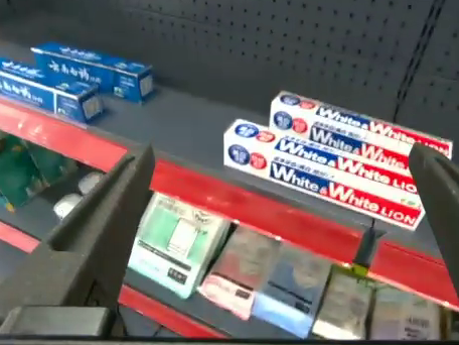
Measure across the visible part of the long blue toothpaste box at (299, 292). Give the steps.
True size ≈ 11.0 cm
Edges: (268, 278), (319, 301)
Size in the image = √((319 - 268)² + (301 - 278)²) = 56 px
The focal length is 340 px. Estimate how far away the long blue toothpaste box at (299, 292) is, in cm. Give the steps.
Depth = focal length · true size / size in the image = 340 · 11.0 / 56 = 66.8 cm
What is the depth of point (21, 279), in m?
0.070
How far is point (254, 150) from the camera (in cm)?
35.2
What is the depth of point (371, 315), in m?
0.662
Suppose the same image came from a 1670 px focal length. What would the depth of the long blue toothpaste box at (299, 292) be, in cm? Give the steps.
Depth = focal length · true size / size in the image = 1670 · 11.0 / 56 = 328.0 cm
